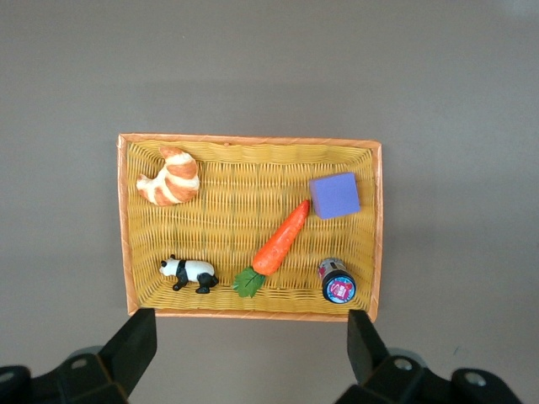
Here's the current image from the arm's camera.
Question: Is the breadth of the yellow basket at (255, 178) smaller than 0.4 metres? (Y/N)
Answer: Y

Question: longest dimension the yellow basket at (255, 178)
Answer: 0.396 metres

